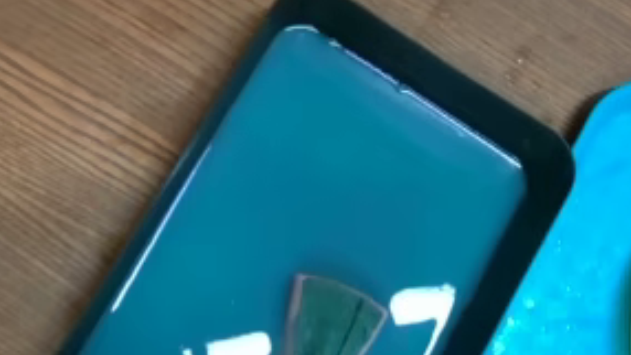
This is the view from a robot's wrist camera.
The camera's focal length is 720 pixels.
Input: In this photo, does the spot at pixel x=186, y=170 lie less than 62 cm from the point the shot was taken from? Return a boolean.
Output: True
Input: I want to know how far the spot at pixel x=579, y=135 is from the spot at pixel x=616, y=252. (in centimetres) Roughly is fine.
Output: 7 cm
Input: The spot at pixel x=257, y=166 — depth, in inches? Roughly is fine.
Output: 16 in
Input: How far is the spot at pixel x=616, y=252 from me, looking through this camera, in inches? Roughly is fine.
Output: 17 in
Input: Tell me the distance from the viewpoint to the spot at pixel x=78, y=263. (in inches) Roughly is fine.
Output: 15 in
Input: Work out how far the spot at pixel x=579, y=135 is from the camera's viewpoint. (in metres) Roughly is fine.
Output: 0.45 m
